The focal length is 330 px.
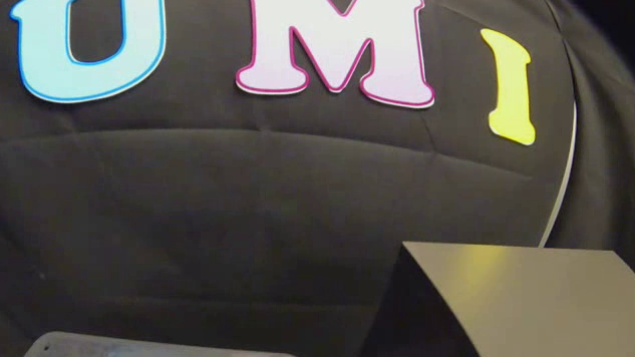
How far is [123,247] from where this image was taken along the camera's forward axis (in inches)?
19.66

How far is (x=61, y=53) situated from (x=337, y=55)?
1.480ft

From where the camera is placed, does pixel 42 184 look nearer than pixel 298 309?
Yes

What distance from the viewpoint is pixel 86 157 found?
452mm

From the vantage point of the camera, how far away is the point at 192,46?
45.6cm

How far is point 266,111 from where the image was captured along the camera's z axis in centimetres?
50.4

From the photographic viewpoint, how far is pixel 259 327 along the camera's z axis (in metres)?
0.599

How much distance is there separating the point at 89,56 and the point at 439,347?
61.2cm

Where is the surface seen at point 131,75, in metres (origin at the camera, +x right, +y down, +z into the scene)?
(-0.270, -0.206, 0.444)

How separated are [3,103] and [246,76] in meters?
0.445

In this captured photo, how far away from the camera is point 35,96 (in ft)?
1.324

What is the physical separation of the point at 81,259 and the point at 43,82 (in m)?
0.399

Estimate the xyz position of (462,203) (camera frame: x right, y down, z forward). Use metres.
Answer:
(0.294, 0.036, 0.613)

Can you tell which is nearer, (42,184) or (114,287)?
(42,184)

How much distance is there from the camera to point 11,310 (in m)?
0.461

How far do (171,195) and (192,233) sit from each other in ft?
0.280

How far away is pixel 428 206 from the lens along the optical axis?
0.599 metres

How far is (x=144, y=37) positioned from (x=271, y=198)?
0.371m

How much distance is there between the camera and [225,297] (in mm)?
565

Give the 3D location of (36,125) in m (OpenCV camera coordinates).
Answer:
(-0.461, -0.142, 0.415)
